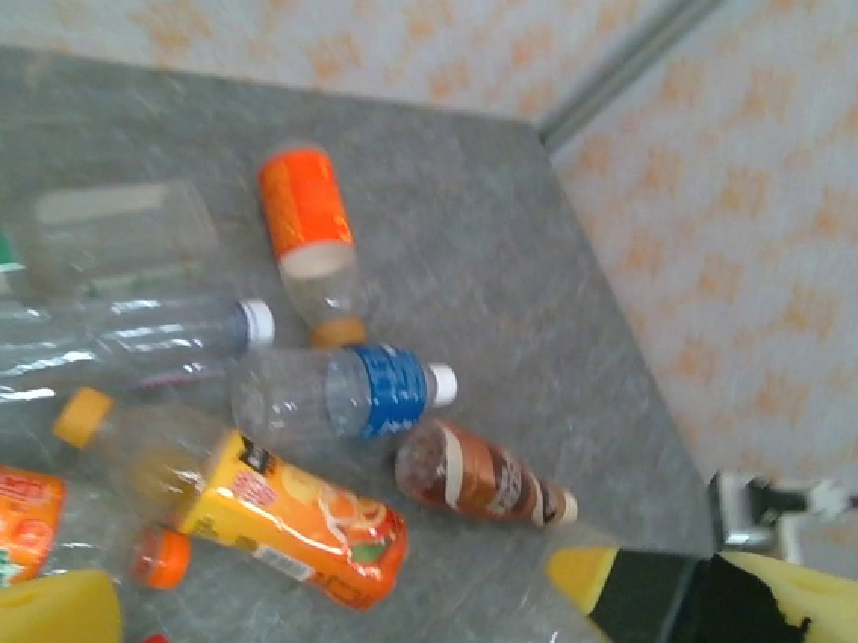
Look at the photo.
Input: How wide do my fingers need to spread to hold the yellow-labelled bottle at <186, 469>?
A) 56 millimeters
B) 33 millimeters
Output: A
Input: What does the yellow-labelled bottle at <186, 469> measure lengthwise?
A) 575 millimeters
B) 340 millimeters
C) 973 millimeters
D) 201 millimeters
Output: D
